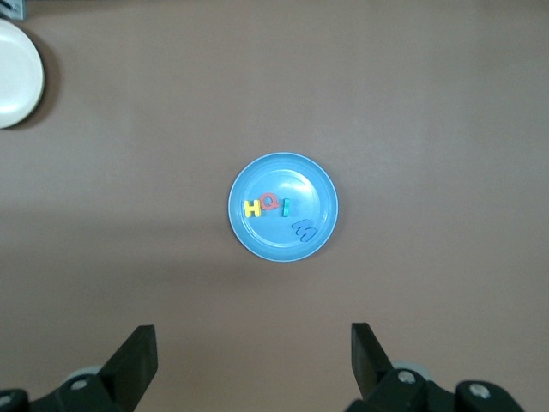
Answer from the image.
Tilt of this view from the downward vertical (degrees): 5
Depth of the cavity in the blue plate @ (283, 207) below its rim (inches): 0.7
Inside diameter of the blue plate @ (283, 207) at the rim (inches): 7.3
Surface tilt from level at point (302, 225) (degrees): 6
